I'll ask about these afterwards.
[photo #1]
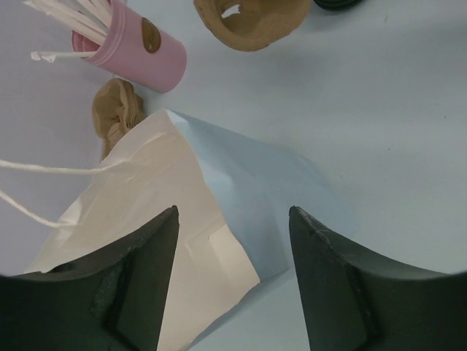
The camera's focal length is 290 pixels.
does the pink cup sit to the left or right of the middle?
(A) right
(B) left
B
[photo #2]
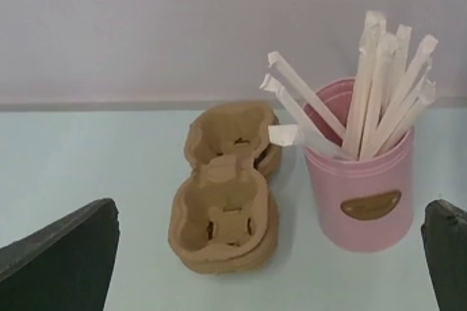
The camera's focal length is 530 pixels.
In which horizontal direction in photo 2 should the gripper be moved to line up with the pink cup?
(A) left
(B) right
B
